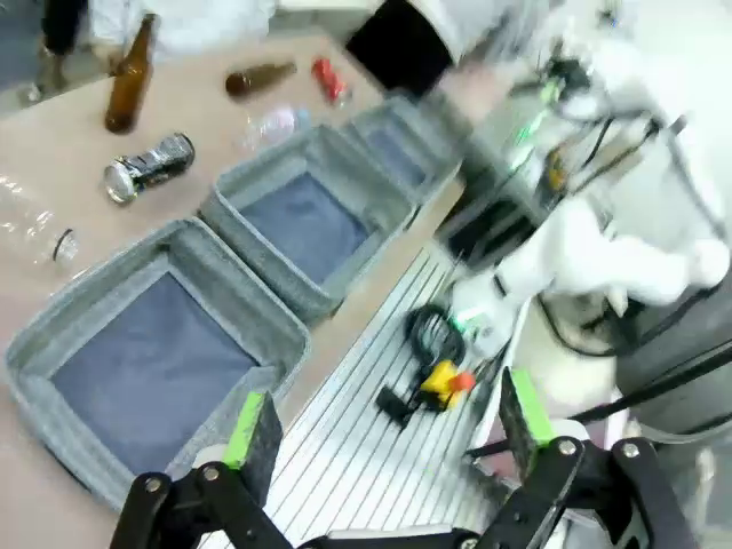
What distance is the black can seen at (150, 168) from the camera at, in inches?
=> 18.7 in
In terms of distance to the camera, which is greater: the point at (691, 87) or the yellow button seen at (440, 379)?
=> The point at (691, 87)
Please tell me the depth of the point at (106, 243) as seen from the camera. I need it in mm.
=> 441 mm
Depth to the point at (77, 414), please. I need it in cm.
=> 33.4 cm
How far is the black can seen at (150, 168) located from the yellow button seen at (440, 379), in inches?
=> 25.6 in
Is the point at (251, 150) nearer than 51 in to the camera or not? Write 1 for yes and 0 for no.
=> 1
